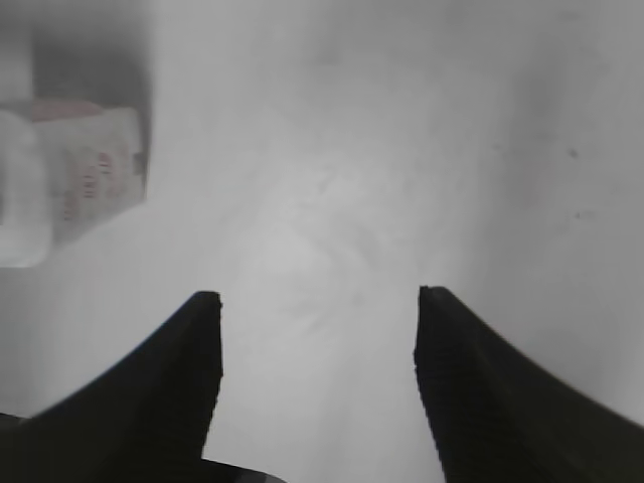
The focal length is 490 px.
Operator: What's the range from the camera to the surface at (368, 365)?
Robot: Roughly 11.6 inches
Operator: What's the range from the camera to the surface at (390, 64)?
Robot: Roughly 9.4 inches
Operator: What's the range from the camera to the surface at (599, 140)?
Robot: Roughly 9.5 inches
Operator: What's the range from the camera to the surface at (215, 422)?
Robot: Roughly 12.5 inches
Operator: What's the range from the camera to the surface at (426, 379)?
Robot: Roughly 4.4 inches
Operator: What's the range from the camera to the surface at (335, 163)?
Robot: Roughly 10.1 inches
